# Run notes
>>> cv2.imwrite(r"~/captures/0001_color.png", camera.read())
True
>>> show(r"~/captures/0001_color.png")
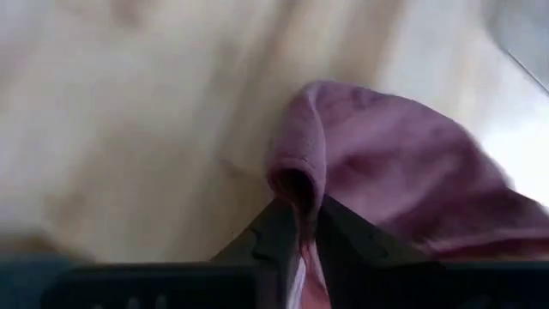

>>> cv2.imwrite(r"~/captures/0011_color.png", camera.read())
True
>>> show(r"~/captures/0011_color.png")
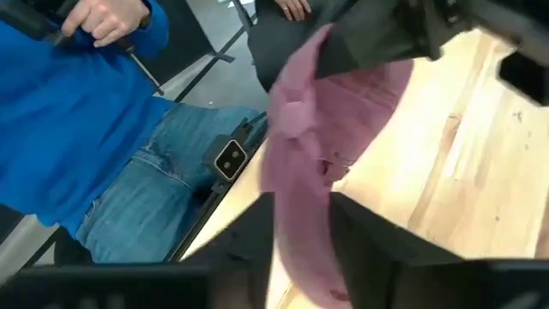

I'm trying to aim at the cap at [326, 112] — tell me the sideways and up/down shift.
Adjust 20 mm right and 19 mm up.

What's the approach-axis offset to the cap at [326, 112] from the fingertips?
The cap at [326, 112]: 83 mm.

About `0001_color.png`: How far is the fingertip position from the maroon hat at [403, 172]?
Something like 96 mm.

